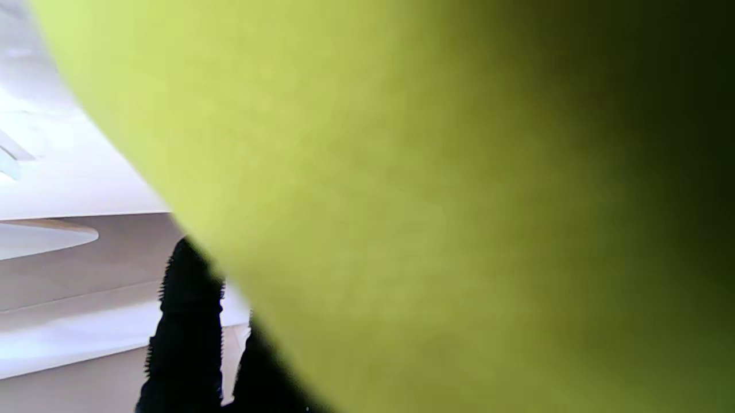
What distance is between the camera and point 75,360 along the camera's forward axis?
376mm

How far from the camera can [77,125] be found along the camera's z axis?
4.84 inches

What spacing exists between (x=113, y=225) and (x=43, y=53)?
1.404ft

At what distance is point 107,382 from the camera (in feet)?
1.289

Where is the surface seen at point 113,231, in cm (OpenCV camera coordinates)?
(-32.5, 3.5, 42.2)

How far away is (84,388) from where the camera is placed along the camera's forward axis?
0.383 m

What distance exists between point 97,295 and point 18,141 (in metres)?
0.353

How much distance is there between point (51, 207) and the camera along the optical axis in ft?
0.872

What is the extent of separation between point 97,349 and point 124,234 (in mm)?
144

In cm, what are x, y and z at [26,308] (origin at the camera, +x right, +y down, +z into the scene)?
(-39.2, 12.4, 36.8)

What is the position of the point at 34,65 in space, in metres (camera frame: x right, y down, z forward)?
(-0.088, -0.039, 0.085)

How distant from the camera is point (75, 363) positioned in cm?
38.6

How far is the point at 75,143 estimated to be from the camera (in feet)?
0.459

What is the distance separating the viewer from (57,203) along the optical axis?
9.99 inches

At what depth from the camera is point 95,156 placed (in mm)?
159
